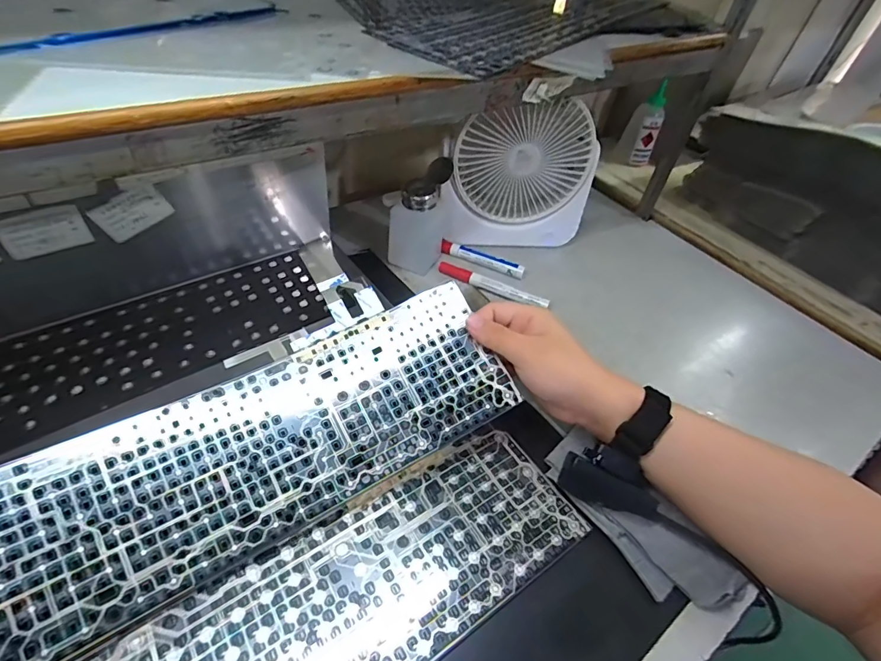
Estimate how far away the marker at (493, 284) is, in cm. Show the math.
Edge pixels: (438, 265), (547, 307)
Actual span across the view ≈ 13.9 cm
Apparent span = sqrt((547 - 438)^2 + (307 - 265)^2) = 117 px
Focal length ≈ 450 px
Depth = focal length * actual span / apparent span = 450 * 13.9 / 117 = 53.5 cm
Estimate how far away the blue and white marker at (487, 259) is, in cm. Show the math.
Edge pixels: (440, 244), (523, 273)
Actual span across the view ≈ 11.1 cm
Apparent span = sqrt((523 - 440)^2 + (273 - 244)^2) = 88 px
Depth = focal length * actual span / apparent span = 450 * 11.1 / 88 = 56.8 cm
